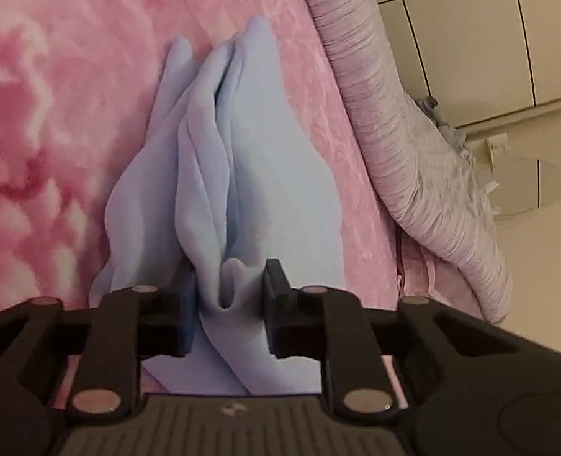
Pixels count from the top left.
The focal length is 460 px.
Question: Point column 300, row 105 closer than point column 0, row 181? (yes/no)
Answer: No

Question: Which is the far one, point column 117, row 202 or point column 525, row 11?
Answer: Point column 525, row 11

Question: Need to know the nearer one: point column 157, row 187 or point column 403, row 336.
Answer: Point column 403, row 336

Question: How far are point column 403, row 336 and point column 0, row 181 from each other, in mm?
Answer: ~124 millimetres

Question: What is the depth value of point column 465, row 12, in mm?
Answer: ~2155 millimetres

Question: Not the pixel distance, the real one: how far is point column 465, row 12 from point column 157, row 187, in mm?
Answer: ~2509 millimetres

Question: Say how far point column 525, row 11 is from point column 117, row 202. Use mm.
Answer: ~2665 millimetres

